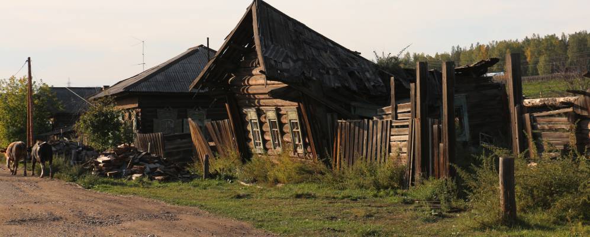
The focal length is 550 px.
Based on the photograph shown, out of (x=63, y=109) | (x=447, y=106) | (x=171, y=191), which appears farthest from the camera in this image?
(x=63, y=109)

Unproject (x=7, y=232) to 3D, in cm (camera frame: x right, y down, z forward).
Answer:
(-447, 178, 862)

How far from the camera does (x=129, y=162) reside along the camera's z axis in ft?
63.0

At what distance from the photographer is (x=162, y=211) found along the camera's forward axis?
36.3 ft

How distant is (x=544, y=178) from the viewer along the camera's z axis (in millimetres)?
8867

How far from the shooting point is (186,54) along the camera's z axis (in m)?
32.8

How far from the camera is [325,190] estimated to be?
13.4 metres

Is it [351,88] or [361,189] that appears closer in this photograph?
[361,189]

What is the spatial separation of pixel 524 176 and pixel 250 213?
4.96 meters

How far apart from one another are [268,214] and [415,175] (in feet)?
12.0

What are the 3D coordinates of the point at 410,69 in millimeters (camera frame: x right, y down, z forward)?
(4019, -1721, 19266)

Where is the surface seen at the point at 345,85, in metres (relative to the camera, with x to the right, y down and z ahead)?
(1.46, -0.97, 16.02)

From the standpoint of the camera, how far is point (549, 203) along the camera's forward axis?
8.90m

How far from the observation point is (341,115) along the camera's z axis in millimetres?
16406

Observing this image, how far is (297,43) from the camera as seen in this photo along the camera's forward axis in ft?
55.0

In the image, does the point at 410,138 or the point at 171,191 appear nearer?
the point at 410,138

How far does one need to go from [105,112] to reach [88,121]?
34.1 inches

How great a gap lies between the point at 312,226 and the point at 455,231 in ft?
7.34

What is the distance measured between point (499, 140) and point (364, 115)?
4361 mm

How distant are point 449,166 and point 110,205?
7100 millimetres

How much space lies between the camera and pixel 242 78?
18.8 metres

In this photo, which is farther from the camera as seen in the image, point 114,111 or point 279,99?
point 114,111

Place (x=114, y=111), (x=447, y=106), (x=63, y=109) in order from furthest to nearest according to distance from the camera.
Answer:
(x=63, y=109), (x=114, y=111), (x=447, y=106)
